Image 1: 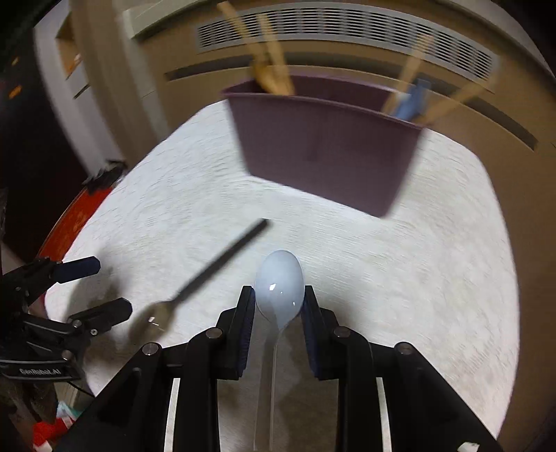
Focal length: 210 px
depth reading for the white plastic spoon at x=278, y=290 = 0.132 m.
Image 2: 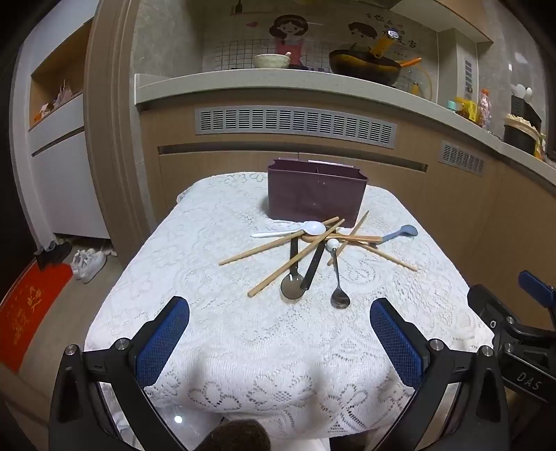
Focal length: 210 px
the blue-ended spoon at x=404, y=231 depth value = 0.391 m.
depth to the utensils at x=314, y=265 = 0.314 m.
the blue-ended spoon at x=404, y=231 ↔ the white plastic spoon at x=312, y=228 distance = 0.205 m.
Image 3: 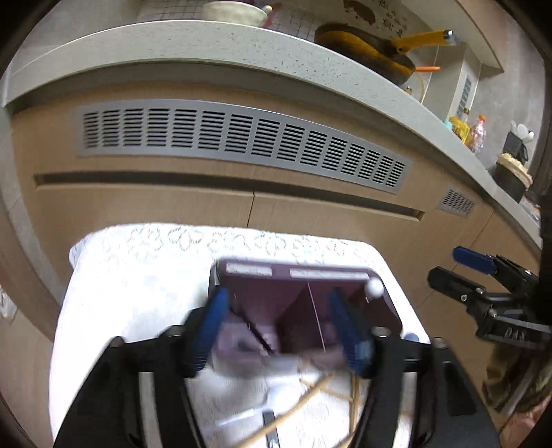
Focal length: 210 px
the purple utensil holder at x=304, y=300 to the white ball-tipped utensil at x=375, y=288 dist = 0.080 m.
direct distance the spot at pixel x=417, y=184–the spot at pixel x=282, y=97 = 0.348 m.
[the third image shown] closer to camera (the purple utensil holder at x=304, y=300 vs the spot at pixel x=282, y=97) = The purple utensil holder at x=304, y=300.
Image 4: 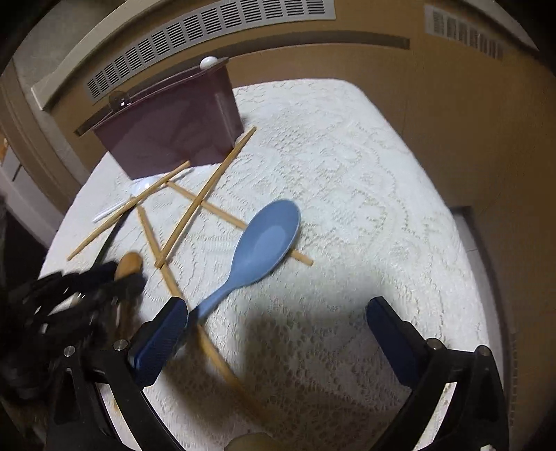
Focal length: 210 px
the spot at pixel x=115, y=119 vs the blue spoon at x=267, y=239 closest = The blue spoon at x=267, y=239.
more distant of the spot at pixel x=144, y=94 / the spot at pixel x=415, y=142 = The spot at pixel x=415, y=142.
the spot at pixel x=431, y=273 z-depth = 0.109 m.
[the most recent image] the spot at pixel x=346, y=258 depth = 0.131 m.
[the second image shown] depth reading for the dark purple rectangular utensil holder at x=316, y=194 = 0.382 m.
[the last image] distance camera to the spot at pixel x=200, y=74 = 0.140 m.
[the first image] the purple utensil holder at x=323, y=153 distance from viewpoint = 0.169 m.
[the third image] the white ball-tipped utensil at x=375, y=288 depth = 0.209 m.
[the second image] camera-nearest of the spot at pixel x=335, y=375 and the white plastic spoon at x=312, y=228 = The spot at pixel x=335, y=375.
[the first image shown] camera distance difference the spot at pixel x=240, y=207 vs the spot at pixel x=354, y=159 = 0.058 m.
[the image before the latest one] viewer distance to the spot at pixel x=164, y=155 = 0.251 m.
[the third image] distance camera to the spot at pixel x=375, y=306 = 0.211 m.
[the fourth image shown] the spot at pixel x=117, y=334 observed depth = 0.124 m.
